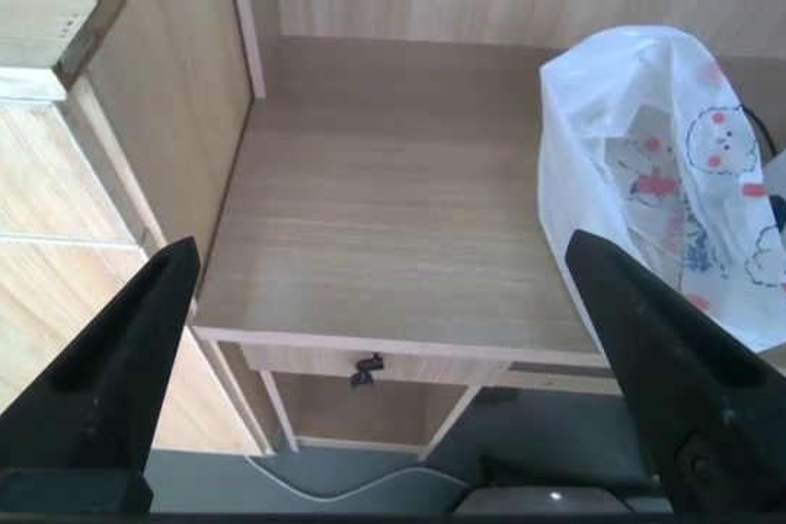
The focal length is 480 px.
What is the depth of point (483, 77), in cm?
61.7
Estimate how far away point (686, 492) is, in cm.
8.5
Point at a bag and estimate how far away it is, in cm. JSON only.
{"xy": [671, 173], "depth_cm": 51.1}
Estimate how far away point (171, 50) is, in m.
0.35
